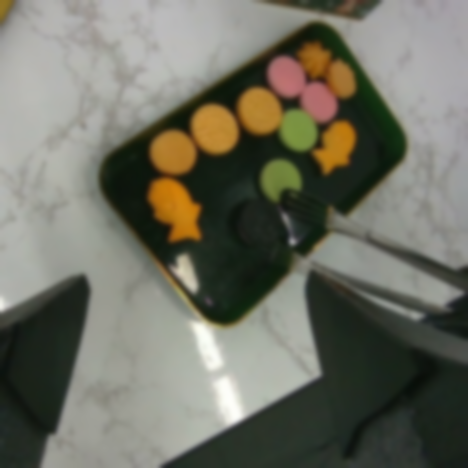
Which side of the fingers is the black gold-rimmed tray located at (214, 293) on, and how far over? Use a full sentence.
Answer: The sideways correction needed to align the end effector with the black gold-rimmed tray located at (214, 293) is 15 millimeters to the right.
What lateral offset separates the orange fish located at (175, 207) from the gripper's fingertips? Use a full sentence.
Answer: The lateral move that lines the hand up with the orange fish located at (175, 207) is 18 millimeters to the left.
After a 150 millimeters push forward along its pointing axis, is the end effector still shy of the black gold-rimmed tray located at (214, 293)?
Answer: No
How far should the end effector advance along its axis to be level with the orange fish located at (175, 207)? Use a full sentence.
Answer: Projected onto the approach axis, the distance from the fingertips to the orange fish located at (175, 207) comes to 148 millimeters.
